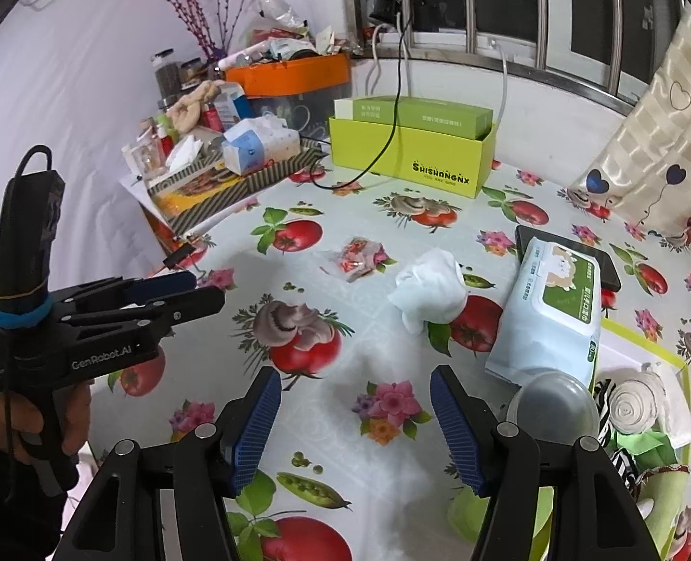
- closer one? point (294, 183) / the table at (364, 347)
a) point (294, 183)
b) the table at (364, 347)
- b
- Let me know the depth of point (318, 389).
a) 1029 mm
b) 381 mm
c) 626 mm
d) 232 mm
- d
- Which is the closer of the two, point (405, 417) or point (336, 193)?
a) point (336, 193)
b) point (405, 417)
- b
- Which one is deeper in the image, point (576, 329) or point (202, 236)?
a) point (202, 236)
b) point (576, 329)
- a
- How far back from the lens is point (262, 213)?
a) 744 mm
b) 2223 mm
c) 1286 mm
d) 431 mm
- d
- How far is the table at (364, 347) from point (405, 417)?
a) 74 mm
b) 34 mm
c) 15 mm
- a
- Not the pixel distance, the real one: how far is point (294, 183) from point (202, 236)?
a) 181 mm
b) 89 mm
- a
